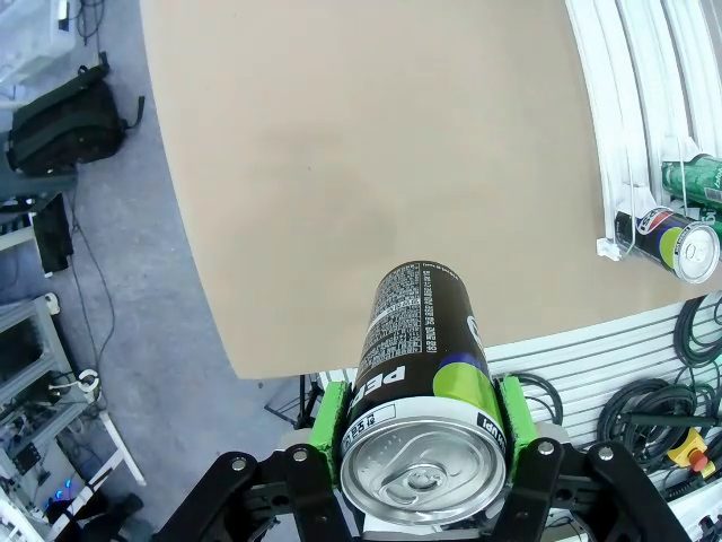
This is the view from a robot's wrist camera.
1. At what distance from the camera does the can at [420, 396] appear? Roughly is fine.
~11 centimeters
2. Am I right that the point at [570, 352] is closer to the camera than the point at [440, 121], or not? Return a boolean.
False
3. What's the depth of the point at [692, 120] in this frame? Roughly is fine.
~35 centimeters
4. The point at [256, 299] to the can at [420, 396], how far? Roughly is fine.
~41 centimeters
